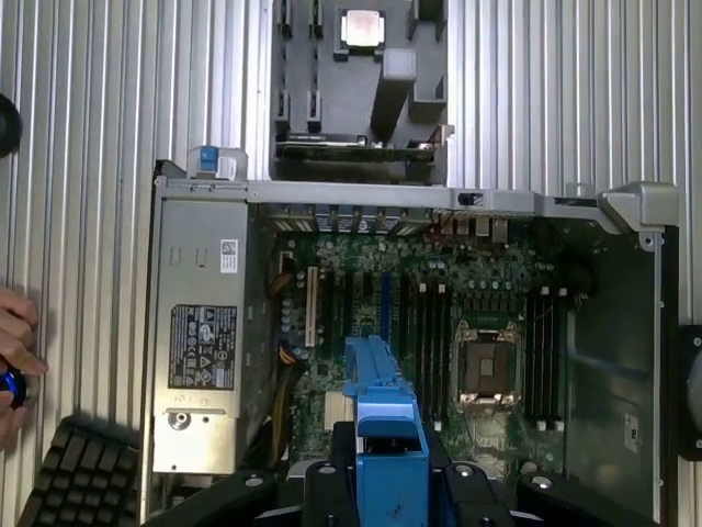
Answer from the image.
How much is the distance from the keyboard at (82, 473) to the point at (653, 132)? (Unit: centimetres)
75.4 cm.
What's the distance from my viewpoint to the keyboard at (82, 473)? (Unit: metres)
0.448 m.
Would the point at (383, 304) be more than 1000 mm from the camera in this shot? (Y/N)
N.
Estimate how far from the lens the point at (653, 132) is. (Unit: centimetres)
51.7 cm.
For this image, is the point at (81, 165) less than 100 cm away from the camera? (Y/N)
Y.
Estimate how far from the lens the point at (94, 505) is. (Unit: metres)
0.446 m.
